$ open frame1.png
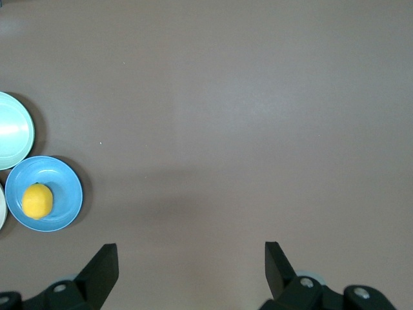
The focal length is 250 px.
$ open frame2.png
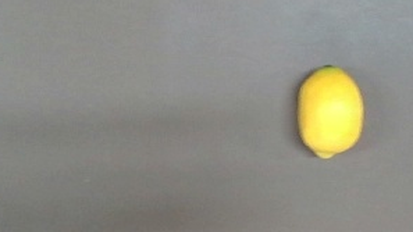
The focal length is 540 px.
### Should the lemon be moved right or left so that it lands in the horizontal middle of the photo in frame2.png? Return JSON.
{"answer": "left"}

